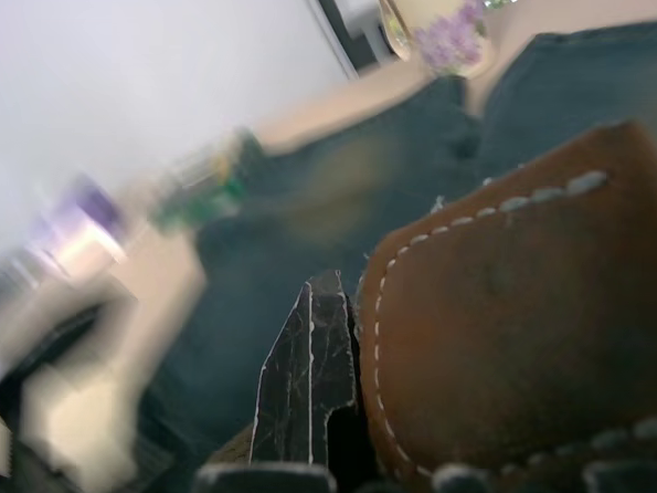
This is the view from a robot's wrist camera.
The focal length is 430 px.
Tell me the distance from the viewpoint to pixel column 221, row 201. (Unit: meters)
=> 0.501m or so.
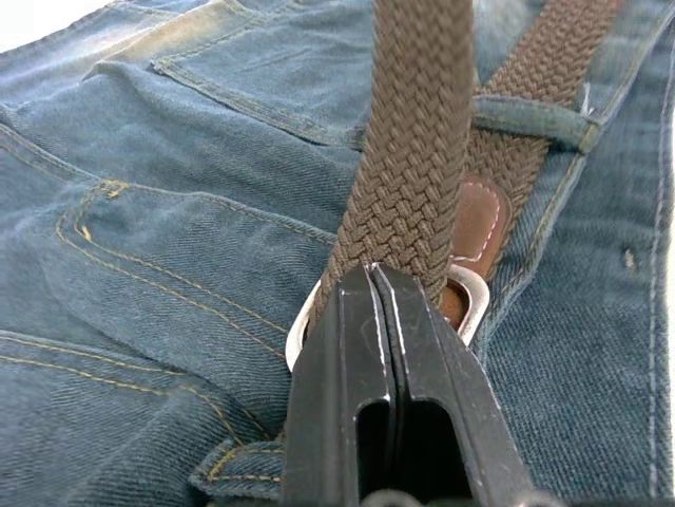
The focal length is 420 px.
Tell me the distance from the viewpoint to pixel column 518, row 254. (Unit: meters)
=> 0.113m or so.
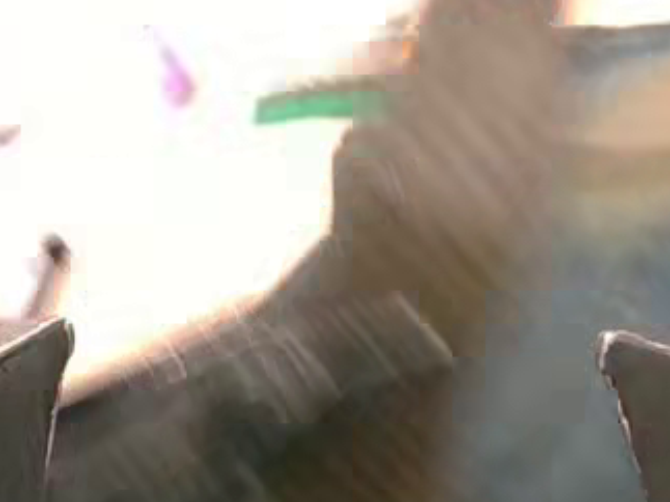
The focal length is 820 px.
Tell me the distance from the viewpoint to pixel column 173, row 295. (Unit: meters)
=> 0.423m or so.
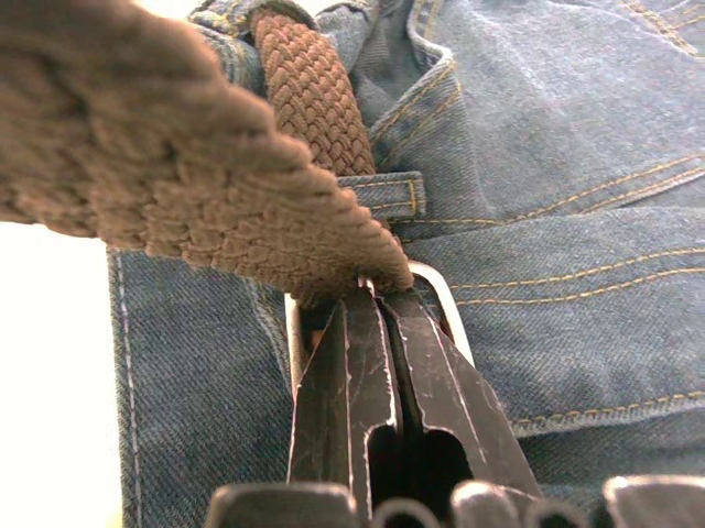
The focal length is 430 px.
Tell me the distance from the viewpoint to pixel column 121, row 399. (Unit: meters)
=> 0.097m or so.
